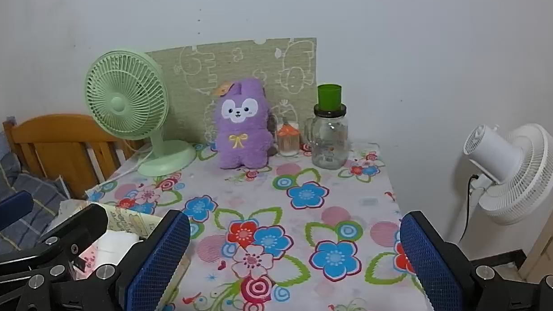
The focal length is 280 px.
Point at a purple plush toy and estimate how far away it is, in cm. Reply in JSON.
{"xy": [245, 138], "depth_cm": 63.2}
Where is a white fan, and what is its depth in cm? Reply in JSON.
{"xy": [519, 166], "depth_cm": 52.4}
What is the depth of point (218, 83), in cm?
71.7
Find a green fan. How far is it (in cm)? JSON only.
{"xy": [125, 90], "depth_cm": 49.5}
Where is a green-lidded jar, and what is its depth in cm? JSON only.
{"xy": [327, 130], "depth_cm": 59.7}
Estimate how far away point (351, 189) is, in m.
0.559
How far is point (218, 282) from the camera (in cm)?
36.0
